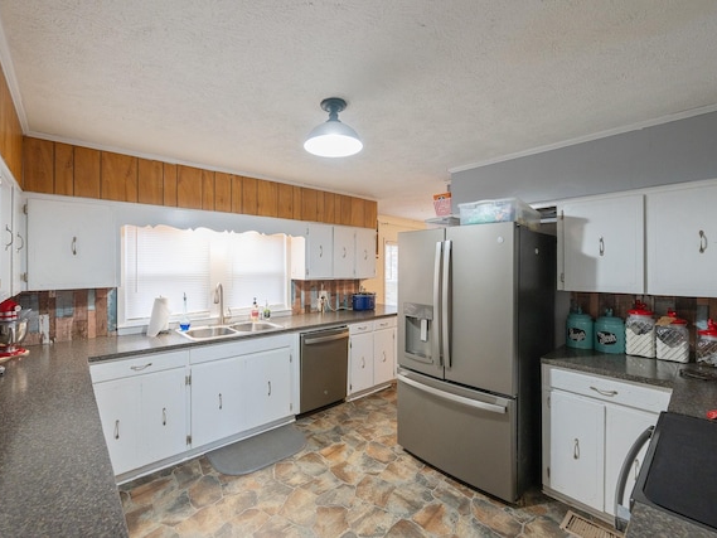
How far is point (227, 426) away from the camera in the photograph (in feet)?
8.85

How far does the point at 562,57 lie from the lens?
1.53 meters

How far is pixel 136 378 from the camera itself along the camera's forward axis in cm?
225

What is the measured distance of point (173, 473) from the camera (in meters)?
2.36

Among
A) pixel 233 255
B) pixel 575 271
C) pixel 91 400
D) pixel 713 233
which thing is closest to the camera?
pixel 91 400

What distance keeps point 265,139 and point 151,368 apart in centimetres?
181

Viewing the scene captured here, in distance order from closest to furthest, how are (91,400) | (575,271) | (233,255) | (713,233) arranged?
1. (91,400)
2. (713,233)
3. (575,271)
4. (233,255)

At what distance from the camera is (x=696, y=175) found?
211cm

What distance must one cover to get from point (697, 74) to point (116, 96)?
116 inches

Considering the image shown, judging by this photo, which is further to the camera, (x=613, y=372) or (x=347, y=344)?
(x=347, y=344)

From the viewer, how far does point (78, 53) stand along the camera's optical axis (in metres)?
1.42

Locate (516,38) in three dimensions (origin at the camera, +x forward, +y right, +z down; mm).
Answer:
(1398, 632, -932)

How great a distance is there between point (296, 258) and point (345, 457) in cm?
212

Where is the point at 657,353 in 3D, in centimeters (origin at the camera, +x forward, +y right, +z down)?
(223, 188, 53)

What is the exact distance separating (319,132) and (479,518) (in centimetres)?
236

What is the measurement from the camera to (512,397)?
2109mm

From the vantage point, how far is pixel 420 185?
3.83 m

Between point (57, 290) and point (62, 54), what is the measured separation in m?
1.75

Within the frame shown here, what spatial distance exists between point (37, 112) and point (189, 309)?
1.81 metres

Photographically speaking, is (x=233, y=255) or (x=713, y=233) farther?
(x=233, y=255)

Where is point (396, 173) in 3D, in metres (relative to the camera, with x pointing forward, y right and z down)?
(3.32, 0.36, -0.94)

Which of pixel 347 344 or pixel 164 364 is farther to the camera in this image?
pixel 347 344

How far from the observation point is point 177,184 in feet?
9.41
